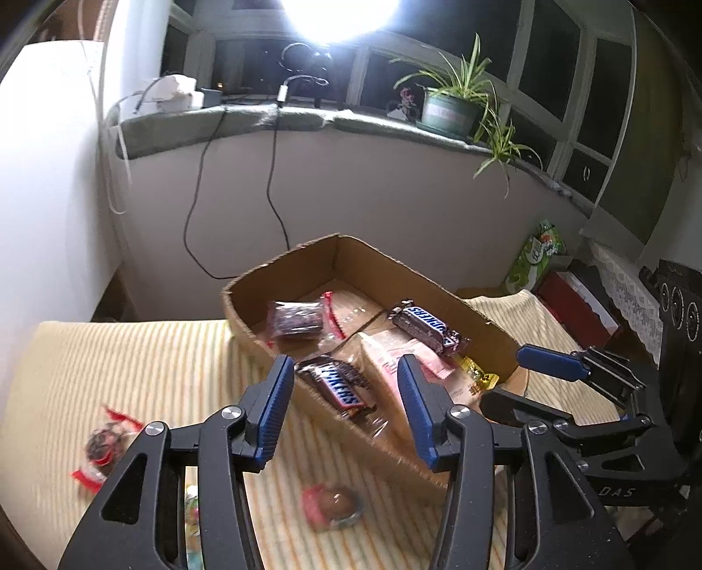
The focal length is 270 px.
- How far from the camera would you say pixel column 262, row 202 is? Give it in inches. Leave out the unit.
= 19.0
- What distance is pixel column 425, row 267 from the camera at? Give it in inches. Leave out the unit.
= 28.2
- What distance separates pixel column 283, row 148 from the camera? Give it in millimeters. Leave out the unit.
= 426
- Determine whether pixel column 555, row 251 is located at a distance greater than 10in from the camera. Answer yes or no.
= Yes.
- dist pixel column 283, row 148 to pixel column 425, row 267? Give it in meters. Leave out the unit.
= 0.478
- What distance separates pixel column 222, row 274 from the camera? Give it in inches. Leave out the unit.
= 21.9
